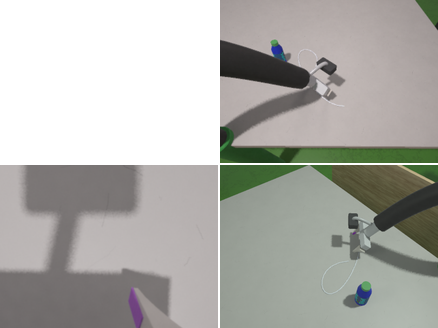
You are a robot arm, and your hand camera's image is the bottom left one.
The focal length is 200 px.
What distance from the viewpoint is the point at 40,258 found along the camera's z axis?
11.5 centimetres

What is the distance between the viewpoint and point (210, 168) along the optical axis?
5.52 inches

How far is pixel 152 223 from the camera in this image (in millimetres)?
130

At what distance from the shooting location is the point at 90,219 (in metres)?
0.124

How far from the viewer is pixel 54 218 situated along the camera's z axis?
4.73 inches

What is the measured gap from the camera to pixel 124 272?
12.3 centimetres

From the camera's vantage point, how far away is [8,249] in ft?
0.370

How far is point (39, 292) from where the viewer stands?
4.43 inches

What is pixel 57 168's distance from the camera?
0.408ft
